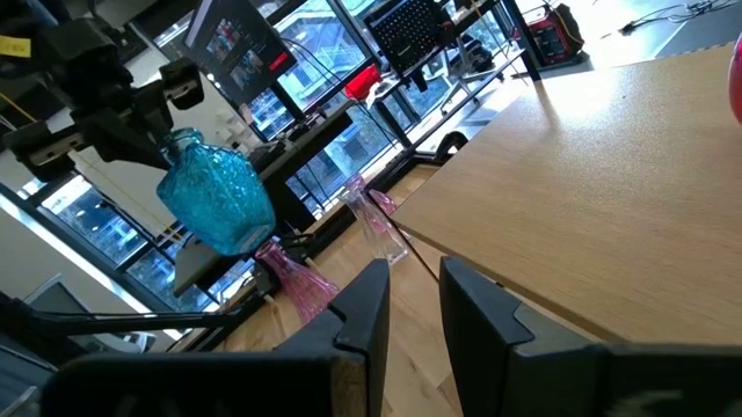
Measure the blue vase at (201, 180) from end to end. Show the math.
True size ≈ 13.5 cm
Edges: (164, 146), (265, 237)
Size in pixels = √((265 - 164)² + (237 - 146)²) = 136 px
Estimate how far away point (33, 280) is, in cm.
290.8
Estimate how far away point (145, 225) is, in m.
3.126
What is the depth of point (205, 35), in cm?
129.5
